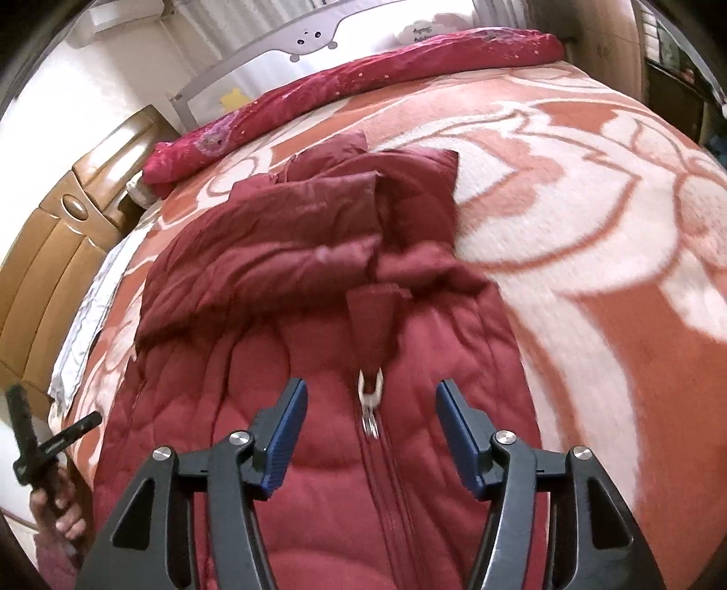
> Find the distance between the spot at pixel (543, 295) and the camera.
Around 18.7 centimetres
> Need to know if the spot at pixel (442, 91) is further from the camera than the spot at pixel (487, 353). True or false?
True
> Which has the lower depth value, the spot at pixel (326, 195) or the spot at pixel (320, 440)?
The spot at pixel (320, 440)
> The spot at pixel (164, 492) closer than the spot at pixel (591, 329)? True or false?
True
